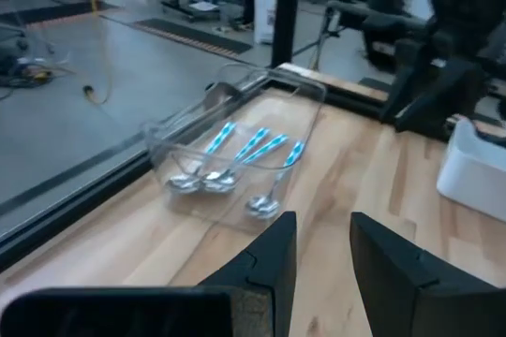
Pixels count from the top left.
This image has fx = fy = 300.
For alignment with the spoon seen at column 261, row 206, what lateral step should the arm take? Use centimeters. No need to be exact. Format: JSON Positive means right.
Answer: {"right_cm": -6}
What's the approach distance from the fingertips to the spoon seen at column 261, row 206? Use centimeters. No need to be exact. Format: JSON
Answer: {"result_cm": 26}
